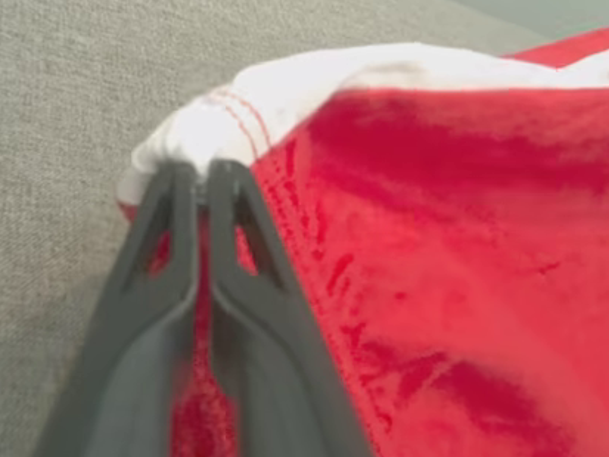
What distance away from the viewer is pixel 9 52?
0.197 m

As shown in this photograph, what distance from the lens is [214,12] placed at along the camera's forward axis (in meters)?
0.266

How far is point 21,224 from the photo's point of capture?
6.73 inches

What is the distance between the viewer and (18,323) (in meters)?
0.159

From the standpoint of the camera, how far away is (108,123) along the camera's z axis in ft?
0.670

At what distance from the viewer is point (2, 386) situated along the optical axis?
150 millimetres

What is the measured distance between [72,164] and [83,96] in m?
0.026

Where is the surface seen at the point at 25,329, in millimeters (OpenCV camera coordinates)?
(-63, 23, 159)

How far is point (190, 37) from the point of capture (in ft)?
0.816

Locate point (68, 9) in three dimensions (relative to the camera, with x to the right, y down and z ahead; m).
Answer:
(-0.076, -0.071, 0.221)

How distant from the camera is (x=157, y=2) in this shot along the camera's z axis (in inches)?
9.87

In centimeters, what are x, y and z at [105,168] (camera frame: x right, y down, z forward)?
(-5.5, -1.6, 19.5)

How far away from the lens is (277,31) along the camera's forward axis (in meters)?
0.283
